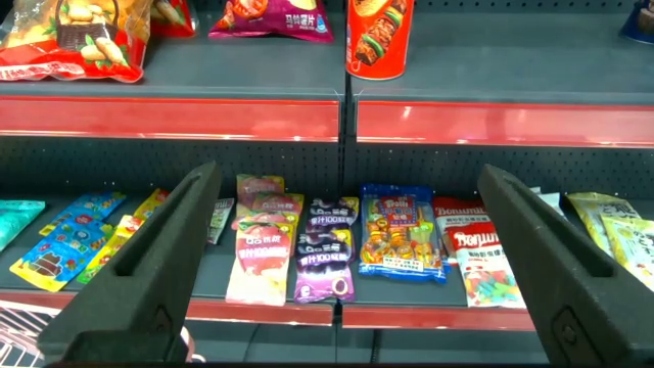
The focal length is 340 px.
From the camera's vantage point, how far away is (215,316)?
2.021 ft

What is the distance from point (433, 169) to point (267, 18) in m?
0.493

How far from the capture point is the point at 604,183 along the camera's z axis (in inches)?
30.79

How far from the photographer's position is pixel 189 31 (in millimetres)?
463

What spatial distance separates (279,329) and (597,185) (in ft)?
2.943

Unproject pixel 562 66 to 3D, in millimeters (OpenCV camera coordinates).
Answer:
(259, -137, 365)

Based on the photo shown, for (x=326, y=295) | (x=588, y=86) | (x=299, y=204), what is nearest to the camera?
(x=588, y=86)

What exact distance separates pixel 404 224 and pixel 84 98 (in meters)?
0.568

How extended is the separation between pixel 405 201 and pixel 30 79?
0.640 m

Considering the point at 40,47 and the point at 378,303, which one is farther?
the point at 378,303

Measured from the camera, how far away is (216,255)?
0.683 meters

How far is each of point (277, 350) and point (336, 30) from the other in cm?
82.6

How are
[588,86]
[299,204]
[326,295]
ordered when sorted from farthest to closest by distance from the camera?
[299,204] → [326,295] → [588,86]

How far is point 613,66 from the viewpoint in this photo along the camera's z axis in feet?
1.190

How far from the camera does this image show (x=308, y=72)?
1.193 ft

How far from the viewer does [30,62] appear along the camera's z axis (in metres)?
0.351

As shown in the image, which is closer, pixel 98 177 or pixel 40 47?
pixel 40 47

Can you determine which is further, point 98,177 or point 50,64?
point 98,177

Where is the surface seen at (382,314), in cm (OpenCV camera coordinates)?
(9.9, 22.4, 60.3)

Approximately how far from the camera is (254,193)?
2.600 ft

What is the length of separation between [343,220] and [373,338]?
0.436 metres

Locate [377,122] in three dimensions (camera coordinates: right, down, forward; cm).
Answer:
(4.8, -6.6, 32.0)

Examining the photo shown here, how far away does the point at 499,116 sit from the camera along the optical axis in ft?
1.021
